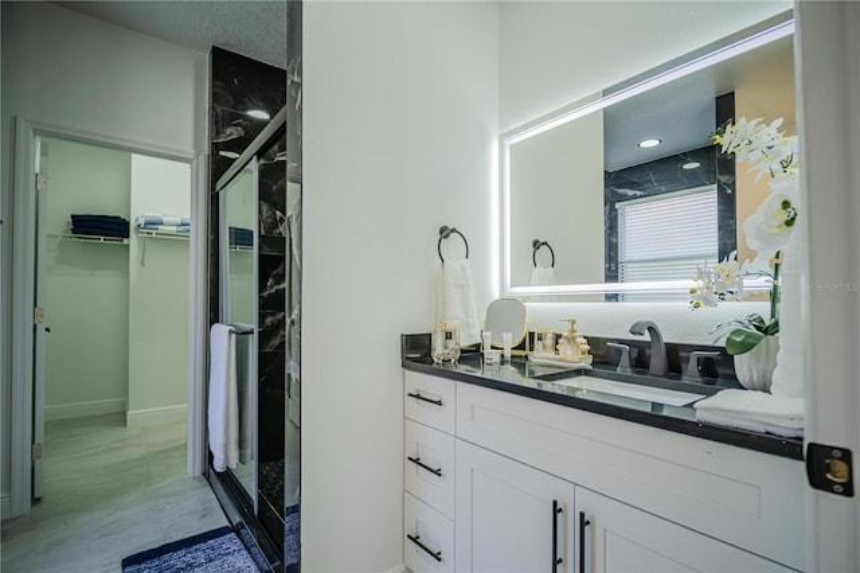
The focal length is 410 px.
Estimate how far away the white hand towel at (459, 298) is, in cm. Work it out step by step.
Edge pixels: (448, 259), (464, 347)
True size ≈ 38.4 cm
Apparent size = √((464 - 448)² + (347 - 259)²) = 89 px
Depth = focal length × true size / apparent size = 410 × 38.4 / 89 = 176.9 cm
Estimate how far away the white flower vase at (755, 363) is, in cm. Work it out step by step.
Edge pixels: (767, 336), (767, 391)
True size ≈ 15.1 cm
Apparent size = 391 - 336 = 55 px
Depth = focal length × true size / apparent size = 410 × 15.1 / 55 = 112.6 cm
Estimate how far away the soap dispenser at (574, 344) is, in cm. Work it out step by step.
Edge pixels: (573, 318), (573, 363)
True size ≈ 17.6 cm
Apparent size = 363 - 318 = 45 px
Depth = focal length × true size / apparent size = 410 × 17.6 / 45 = 160.4 cm
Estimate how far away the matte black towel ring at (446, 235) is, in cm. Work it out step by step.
Edge pixels: (443, 225), (443, 262)
True size ≈ 16.4 cm
Apparent size = 262 - 225 = 37 px
Depth = focal length × true size / apparent size = 410 × 16.4 / 37 = 181.7 cm
